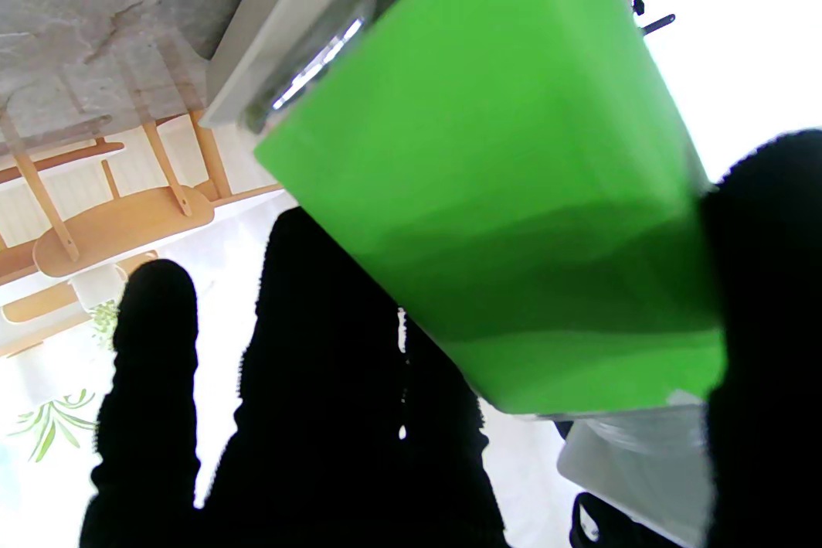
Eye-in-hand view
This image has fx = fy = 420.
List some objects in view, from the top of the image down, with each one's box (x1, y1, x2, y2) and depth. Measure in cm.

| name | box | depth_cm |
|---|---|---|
| green potted plant | [90, 300, 118, 352] | 42.0 |
| green potted plant | [11, 389, 96, 463] | 39.6 |

